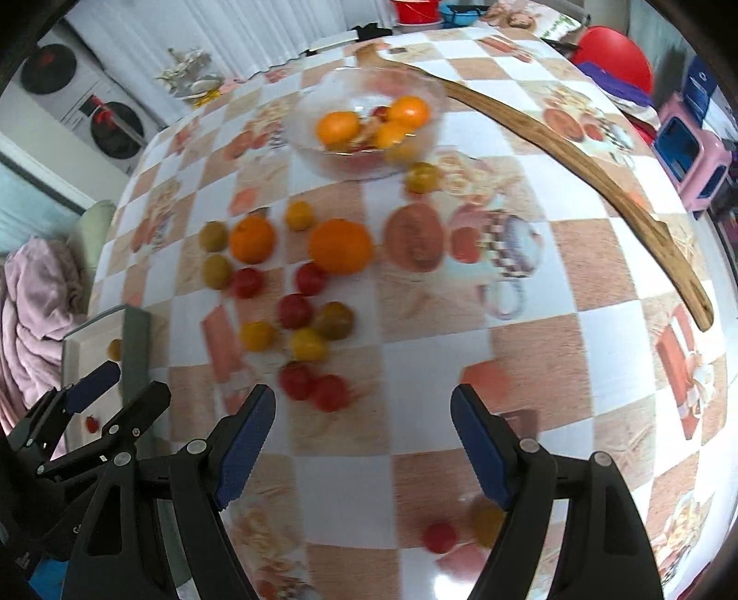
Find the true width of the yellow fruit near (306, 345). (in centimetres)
2.2
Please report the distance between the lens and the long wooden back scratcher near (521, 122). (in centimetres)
17.1
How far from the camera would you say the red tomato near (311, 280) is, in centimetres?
17.2
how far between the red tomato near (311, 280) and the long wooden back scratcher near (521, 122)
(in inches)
8.6
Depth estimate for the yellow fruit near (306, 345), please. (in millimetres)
161
